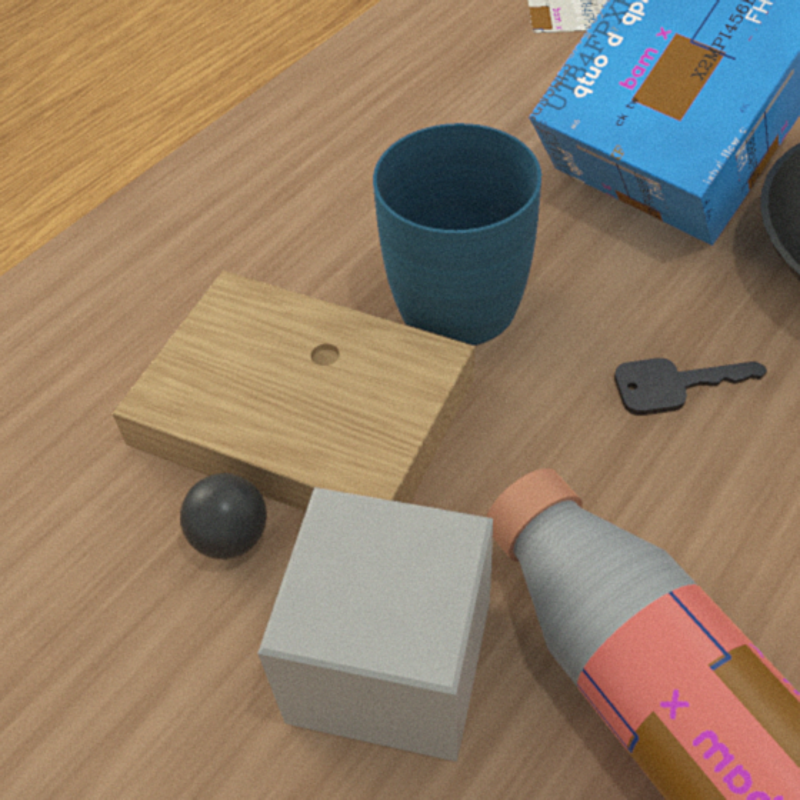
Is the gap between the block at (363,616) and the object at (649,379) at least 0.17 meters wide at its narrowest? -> No.
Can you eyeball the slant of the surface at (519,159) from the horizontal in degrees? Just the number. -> 90
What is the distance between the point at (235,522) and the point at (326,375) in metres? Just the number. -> 0.07
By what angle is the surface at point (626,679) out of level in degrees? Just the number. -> 48
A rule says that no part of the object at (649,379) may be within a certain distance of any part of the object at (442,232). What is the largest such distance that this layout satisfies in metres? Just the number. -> 0.05
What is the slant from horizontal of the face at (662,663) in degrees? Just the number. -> 22
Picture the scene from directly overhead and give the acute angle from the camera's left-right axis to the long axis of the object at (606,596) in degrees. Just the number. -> 58
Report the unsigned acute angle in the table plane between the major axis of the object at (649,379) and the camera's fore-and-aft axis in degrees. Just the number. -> 86
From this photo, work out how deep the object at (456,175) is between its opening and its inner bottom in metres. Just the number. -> 0.07
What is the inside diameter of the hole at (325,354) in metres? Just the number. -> 0.01
